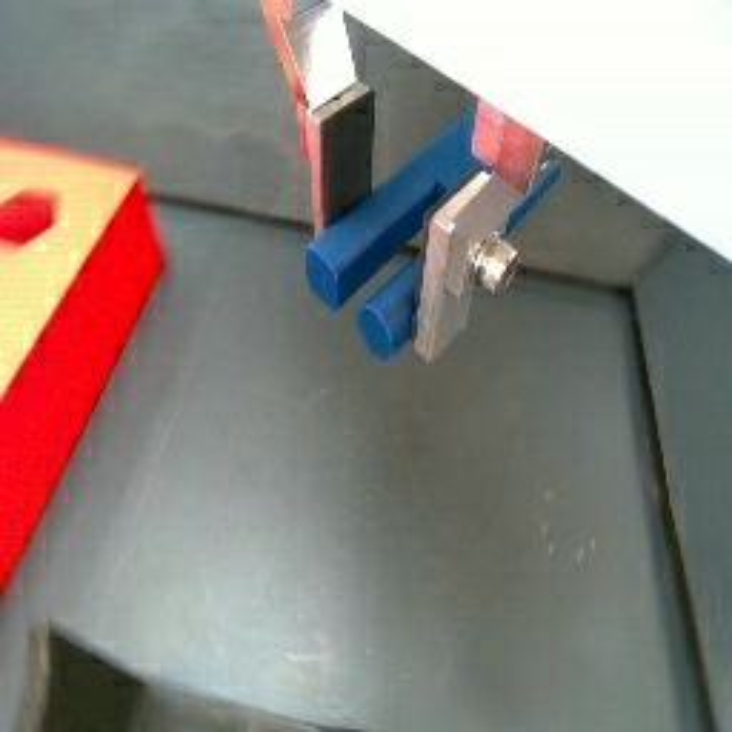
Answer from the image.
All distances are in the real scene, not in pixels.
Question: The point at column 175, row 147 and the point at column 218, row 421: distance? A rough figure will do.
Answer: 153 millimeters

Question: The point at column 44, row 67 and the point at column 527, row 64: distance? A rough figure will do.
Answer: 350 millimeters

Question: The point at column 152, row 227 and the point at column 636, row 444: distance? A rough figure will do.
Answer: 286 millimeters

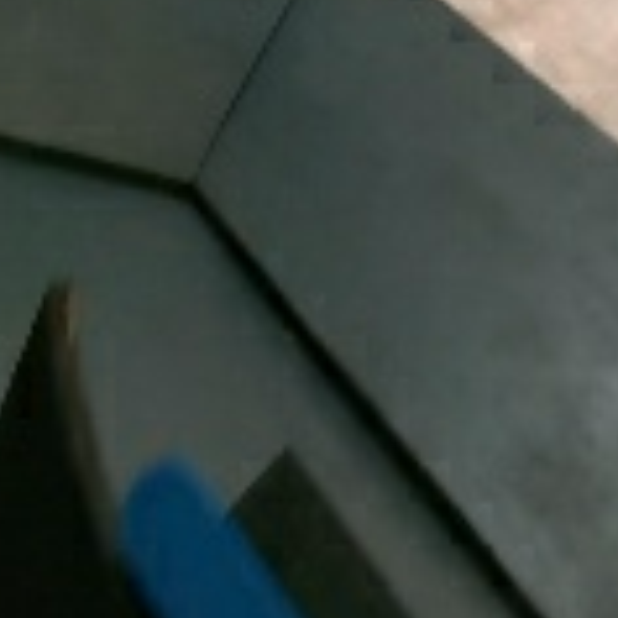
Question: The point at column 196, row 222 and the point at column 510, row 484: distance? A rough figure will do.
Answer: 206 millimeters

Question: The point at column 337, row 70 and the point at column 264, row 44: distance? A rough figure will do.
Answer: 52 millimeters

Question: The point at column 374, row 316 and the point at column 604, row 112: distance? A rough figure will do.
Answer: 245 millimeters

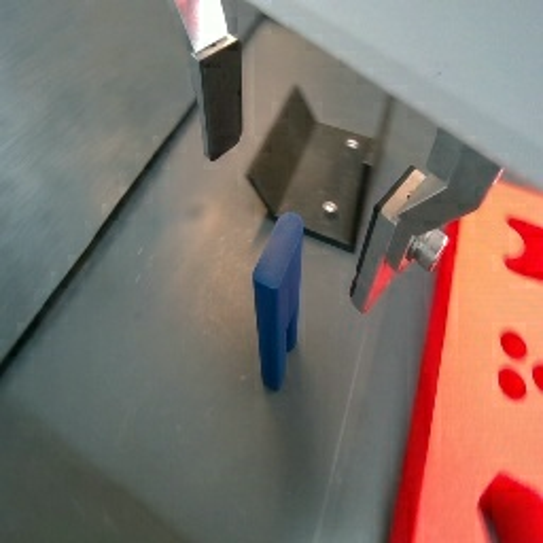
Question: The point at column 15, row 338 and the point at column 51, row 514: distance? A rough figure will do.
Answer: 128 millimeters

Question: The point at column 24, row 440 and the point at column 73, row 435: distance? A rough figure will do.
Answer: 28 millimeters

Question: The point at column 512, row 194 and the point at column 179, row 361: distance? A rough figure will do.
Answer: 274 millimeters

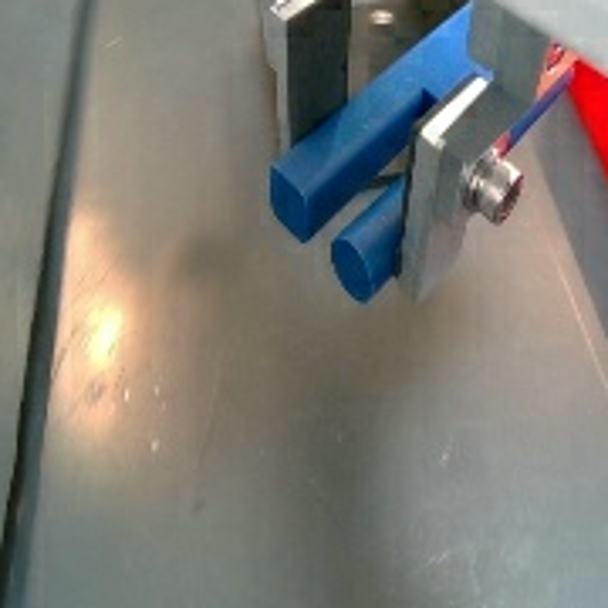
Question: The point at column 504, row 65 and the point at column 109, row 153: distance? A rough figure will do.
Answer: 253 millimeters

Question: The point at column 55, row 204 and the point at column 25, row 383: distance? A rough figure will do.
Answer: 84 millimeters

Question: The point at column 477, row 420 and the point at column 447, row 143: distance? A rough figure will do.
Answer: 136 millimeters

